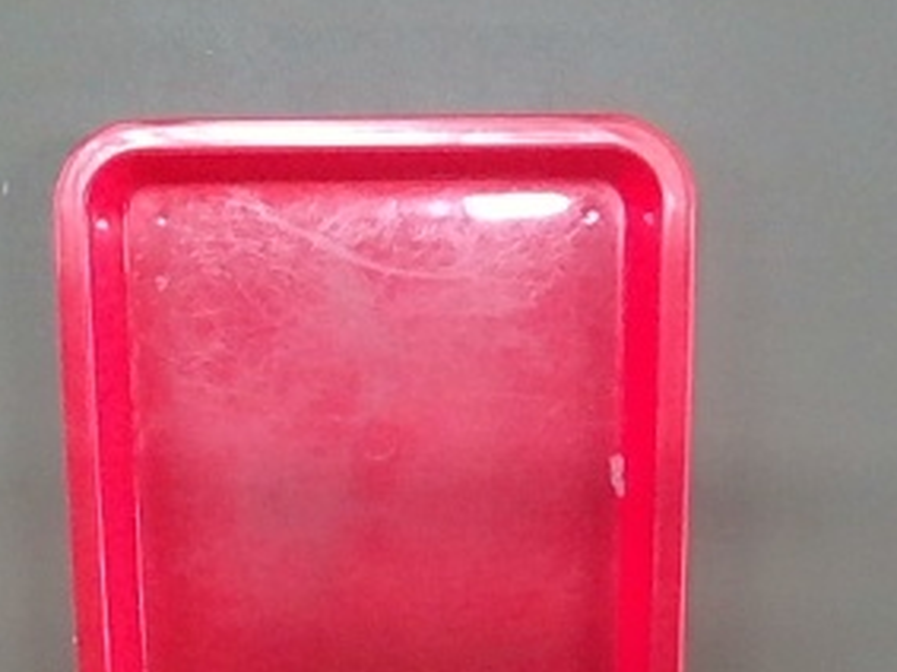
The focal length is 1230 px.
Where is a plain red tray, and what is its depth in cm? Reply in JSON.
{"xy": [378, 356], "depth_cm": 54.8}
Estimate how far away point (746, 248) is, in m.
0.539
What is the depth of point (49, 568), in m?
0.567
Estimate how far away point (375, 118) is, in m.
0.533
